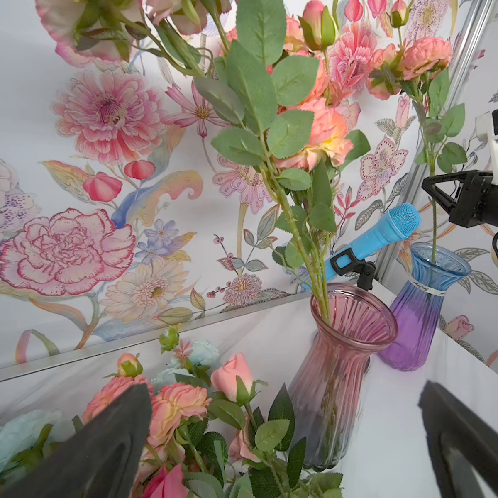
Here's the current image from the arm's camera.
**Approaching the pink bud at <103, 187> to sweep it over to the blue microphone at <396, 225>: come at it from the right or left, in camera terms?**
Left

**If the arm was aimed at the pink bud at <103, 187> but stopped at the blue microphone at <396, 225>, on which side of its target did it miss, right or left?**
Right

